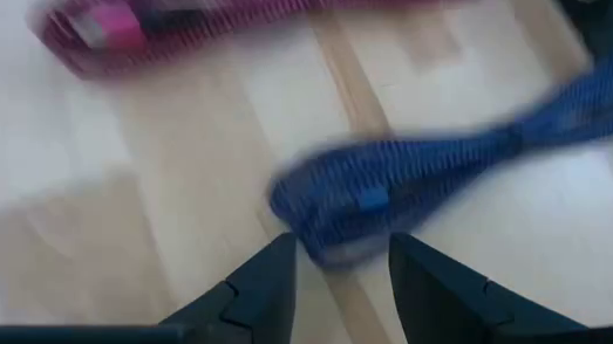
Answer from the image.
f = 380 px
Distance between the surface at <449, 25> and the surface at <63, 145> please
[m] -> 0.15 meters
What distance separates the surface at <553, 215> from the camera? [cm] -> I'd estimate 13 centimeters.
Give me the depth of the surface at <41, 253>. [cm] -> The surface at <41, 253> sits about 11 centimeters away.
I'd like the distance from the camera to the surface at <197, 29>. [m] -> Its depth is about 0.13 meters.
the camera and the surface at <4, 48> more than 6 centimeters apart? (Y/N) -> Y
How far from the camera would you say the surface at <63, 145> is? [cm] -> That's 12 centimeters.
